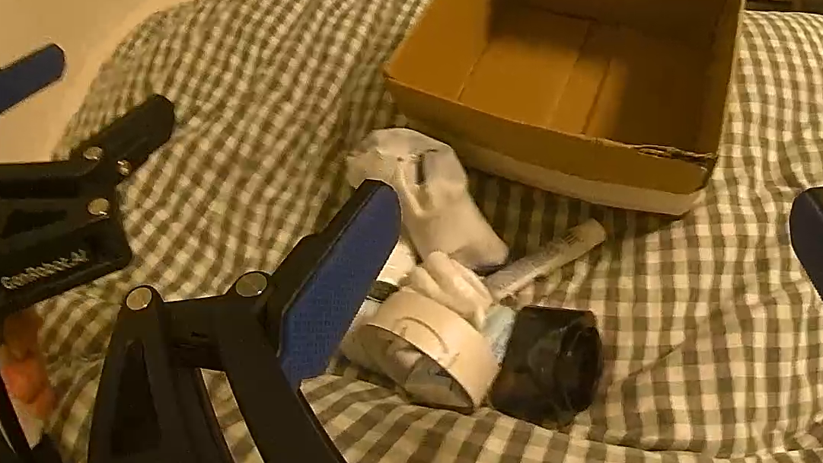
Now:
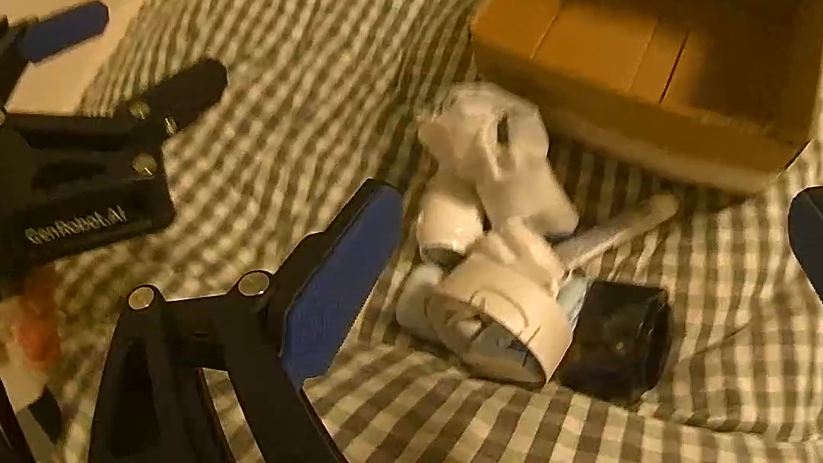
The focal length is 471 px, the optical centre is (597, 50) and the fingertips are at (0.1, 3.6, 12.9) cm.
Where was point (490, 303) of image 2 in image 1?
[410, 332]
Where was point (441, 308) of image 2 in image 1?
[376, 339]
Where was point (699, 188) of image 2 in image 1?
[626, 212]
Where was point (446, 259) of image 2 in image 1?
[380, 292]
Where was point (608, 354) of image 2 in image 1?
[532, 379]
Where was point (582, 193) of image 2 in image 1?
[512, 225]
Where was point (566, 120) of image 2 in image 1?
[487, 156]
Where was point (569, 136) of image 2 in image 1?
[495, 171]
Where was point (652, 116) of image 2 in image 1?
[569, 145]
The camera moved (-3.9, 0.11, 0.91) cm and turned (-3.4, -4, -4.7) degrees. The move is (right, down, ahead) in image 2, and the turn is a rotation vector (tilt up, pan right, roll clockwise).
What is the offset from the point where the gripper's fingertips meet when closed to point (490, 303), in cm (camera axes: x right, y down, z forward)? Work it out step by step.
Match in image 1: (410, 332)
Lens distortion: too large to triangulate
Depth ≈ 19.8 cm
Right of the camera ≈ -5.1 cm
Down from the camera ≈ 12.2 cm
Offset = (right, down, depth) − fingertips = (-5.1, 12.2, 19.8) − (0.1, 3.6, 12.9) = (-5.2, 8.6, 6.9) cm
Between the fingers? no
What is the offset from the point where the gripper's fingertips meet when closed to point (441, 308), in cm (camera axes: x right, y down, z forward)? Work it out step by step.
Match in image 1: (376, 339)
Lens distortion: too large to triangulate
Depth ≈ 21.1 cm
Right of the camera ≈ -8.2 cm
Down from the camera ≈ 13.6 cm
Offset = (right, down, depth) − fingertips = (-8.2, 13.6, 21.1) − (0.1, 3.6, 12.9) = (-8.3, 10.0, 8.2) cm
Between the fingers? no
